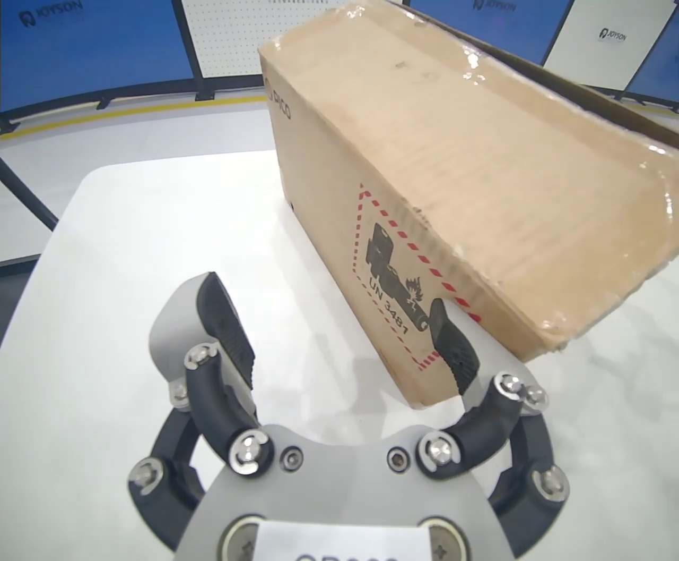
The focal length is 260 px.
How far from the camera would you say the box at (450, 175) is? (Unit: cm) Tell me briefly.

It's about 10.9 cm away.

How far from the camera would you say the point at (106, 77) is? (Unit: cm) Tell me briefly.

It's about 155.9 cm away.

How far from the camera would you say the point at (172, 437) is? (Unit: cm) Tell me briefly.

It's about 7.4 cm away.

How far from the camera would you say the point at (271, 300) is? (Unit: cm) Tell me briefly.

It's about 26.7 cm away.

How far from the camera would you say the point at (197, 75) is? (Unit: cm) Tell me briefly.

It's about 170.7 cm away.

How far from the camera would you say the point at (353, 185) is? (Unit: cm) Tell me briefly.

It's about 15.2 cm away.

